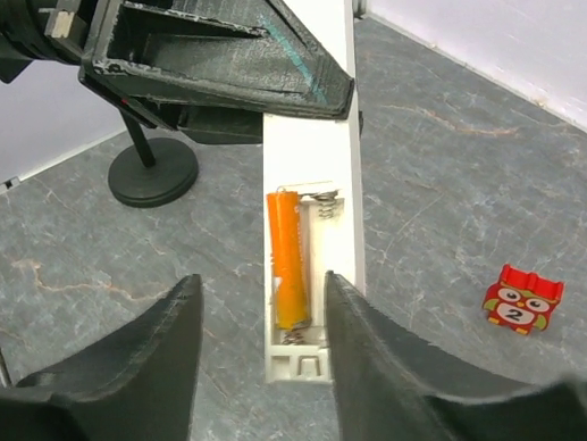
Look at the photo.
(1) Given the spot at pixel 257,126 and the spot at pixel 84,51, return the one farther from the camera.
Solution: the spot at pixel 257,126
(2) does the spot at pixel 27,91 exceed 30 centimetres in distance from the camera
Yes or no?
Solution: yes
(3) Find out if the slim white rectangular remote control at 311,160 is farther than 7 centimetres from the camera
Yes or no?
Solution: yes
